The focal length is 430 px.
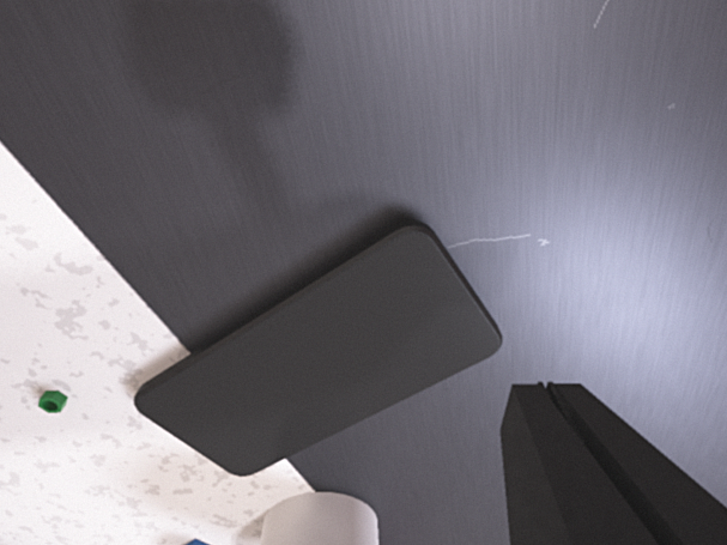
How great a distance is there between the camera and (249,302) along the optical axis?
0.178 meters

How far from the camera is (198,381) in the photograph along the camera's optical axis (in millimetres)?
188

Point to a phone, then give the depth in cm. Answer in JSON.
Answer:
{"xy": [326, 353], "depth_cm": 18.1}

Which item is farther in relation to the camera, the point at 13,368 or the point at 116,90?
the point at 13,368

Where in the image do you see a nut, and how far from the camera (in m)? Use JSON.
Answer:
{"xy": [53, 401], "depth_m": 0.196}

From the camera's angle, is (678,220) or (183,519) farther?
(183,519)

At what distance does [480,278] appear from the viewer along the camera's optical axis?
6.88 inches

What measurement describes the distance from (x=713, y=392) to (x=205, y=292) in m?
0.249

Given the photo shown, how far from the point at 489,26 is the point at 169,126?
0.341 feet

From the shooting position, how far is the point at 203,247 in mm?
164

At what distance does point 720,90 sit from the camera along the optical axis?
0.457ft

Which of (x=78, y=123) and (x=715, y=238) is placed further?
(x=715, y=238)

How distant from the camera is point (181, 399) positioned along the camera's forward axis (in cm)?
19.3

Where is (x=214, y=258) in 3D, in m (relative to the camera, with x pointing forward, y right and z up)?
(0.166, -0.057, 0.005)

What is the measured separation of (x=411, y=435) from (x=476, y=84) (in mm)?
170

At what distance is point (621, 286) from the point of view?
7.04 inches

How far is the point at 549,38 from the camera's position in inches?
5.13

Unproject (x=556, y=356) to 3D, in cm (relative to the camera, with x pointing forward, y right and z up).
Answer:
(19.8, 9.0, -3.9)

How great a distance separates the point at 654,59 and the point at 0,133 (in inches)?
8.20
